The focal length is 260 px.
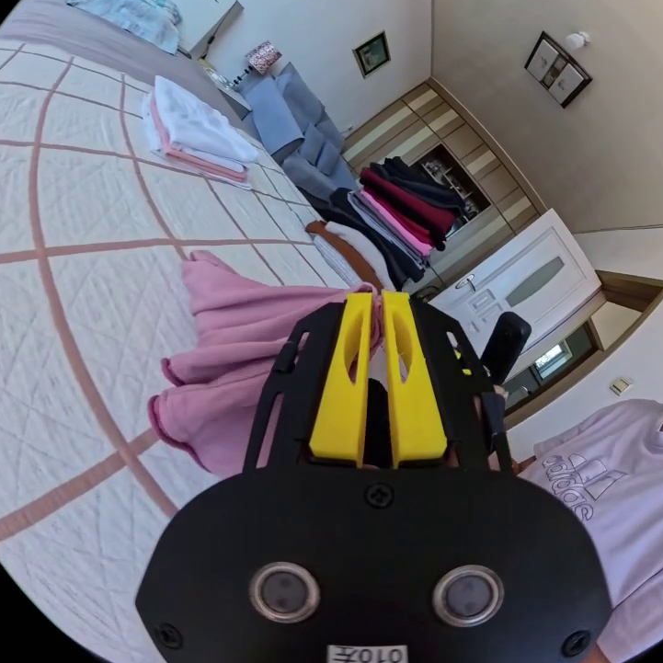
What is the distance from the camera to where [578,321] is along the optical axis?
1756mm

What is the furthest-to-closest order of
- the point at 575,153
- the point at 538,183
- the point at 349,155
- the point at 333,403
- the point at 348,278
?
the point at 349,155, the point at 538,183, the point at 575,153, the point at 348,278, the point at 333,403

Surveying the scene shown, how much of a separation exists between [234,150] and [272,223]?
8.34 inches

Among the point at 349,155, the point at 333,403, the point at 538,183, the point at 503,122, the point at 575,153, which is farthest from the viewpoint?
the point at 349,155

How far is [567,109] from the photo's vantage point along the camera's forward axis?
1.142 m

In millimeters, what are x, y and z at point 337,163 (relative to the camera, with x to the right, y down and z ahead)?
(18, -2358, 3159)

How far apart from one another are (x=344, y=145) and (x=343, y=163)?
24.70 inches

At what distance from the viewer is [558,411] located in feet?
3.615

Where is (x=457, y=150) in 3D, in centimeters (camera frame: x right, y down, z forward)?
(184.7, -270.8, 294.5)

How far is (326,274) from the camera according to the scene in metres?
0.728

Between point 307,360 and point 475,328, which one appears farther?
point 475,328

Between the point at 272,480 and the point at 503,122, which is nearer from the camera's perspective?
the point at 272,480

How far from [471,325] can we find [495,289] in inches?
16.21

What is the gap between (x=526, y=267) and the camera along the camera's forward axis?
187.9cm

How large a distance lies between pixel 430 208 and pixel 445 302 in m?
1.805

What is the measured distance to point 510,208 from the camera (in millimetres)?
2975

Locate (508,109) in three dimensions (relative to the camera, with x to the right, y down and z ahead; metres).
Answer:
(2.126, -2.715, 1.907)

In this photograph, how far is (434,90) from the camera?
2.639 metres

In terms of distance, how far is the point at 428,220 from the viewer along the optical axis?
65.3cm

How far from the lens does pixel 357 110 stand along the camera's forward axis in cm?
281.7

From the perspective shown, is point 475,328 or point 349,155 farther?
point 349,155

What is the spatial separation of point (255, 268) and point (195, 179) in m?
0.242

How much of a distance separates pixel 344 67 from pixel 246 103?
4.379 ft
